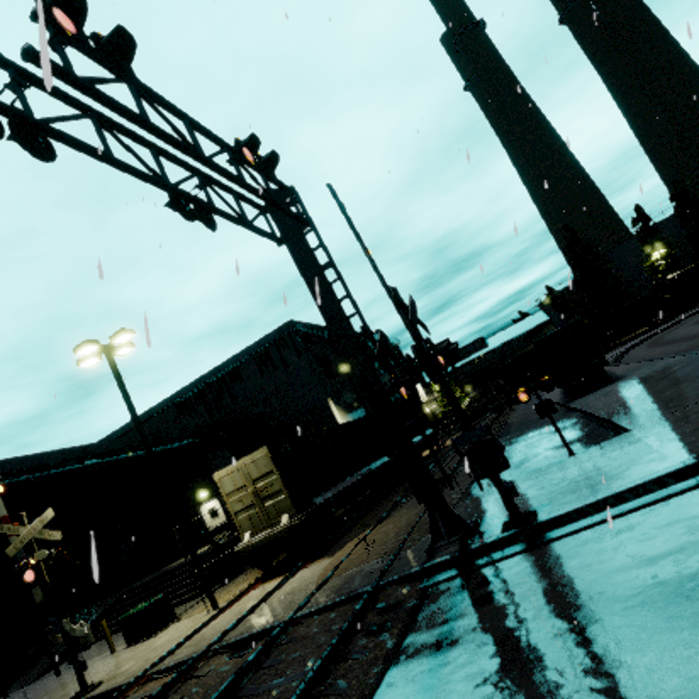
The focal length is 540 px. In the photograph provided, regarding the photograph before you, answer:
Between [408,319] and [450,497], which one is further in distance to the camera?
[450,497]

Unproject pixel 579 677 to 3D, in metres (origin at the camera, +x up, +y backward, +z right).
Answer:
(-3.10, -5.23, 2.13)

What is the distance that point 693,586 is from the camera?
19.7 ft

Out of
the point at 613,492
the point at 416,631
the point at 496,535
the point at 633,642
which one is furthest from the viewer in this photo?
the point at 496,535

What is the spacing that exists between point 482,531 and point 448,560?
1197 mm

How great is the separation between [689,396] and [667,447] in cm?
504

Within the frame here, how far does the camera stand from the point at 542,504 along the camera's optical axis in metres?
11.1

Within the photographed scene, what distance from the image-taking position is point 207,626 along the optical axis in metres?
14.9

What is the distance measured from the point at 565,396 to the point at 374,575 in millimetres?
26348

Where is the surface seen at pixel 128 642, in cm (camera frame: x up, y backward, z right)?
(-1028, -1796, -781)

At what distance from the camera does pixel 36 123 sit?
6.41 meters

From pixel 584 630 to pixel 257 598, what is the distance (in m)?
11.9

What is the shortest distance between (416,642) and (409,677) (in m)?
1.05

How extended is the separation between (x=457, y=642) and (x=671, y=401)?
11.5 m

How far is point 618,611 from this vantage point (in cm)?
615

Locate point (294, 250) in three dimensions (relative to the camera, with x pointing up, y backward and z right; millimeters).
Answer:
(2304, -12818, -1371)

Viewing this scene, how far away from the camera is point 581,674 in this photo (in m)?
5.27

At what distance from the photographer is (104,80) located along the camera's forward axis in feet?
22.7

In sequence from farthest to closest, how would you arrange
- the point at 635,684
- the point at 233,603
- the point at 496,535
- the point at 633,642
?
1. the point at 233,603
2. the point at 496,535
3. the point at 633,642
4. the point at 635,684

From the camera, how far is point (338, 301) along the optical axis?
12.6m

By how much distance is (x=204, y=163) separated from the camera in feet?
28.8

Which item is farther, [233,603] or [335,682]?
[233,603]

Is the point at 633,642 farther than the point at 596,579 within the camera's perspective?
No
